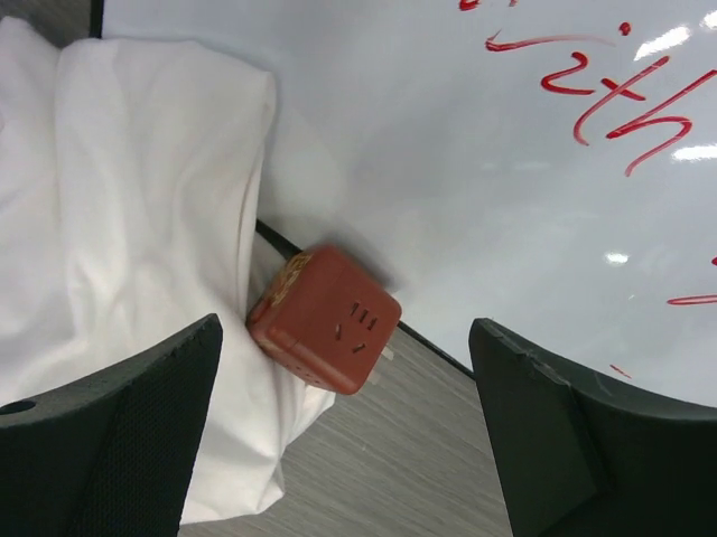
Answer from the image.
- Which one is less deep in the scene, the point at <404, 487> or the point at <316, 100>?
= point at <316, 100>
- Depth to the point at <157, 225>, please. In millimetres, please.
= 216
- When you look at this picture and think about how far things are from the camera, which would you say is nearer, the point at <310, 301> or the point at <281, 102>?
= point at <310, 301>
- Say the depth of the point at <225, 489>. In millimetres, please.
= 235
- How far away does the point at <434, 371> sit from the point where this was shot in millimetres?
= 294
